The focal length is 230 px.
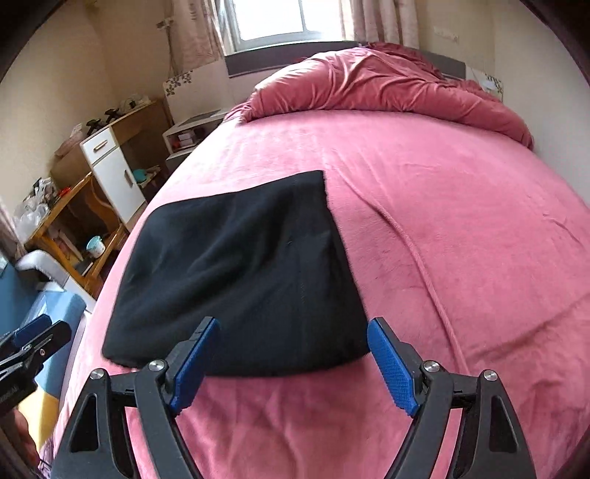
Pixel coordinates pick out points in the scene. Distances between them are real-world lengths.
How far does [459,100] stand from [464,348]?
1102 millimetres

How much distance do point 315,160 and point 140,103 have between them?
1.934 m

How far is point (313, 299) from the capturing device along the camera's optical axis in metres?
0.168

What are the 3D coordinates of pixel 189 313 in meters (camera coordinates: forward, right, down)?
(0.186, -0.092, 0.051)

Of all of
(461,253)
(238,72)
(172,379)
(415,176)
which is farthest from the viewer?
(238,72)

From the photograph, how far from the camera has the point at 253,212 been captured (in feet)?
0.784

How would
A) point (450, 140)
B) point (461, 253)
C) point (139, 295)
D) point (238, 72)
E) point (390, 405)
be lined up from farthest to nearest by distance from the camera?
point (238, 72) > point (450, 140) > point (461, 253) > point (139, 295) > point (390, 405)

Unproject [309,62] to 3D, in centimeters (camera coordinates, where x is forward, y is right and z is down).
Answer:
(77.6, 7.8, -90.8)

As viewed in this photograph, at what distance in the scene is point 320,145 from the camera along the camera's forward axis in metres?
0.531

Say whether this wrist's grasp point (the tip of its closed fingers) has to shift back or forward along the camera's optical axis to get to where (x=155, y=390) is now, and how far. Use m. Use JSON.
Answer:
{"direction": "back", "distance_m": 0.073}

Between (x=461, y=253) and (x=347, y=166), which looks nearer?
(x=461, y=253)

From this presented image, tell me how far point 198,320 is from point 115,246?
131.5 centimetres

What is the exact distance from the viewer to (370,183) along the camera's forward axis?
38.5 cm

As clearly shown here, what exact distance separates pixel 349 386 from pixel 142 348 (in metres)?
0.192

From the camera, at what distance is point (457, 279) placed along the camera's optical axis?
231mm

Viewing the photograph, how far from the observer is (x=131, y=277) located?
22.5 centimetres

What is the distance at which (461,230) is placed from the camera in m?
0.281

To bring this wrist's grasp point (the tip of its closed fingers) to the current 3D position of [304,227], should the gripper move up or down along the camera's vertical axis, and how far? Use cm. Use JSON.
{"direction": "up", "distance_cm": 6.5}

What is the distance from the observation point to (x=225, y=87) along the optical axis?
50.35 inches

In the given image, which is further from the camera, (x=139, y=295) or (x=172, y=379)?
(x=139, y=295)

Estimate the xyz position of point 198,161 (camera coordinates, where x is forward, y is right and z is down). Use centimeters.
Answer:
(60.0, -28.0, -28.4)

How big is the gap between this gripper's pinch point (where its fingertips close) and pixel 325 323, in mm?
33

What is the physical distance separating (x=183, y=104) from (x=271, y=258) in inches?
73.23

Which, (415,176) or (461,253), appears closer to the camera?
(461,253)

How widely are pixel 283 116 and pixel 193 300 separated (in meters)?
0.863

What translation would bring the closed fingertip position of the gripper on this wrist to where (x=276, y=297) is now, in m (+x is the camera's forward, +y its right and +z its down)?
(0.052, -0.015, -0.004)

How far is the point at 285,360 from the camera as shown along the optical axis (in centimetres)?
14.4
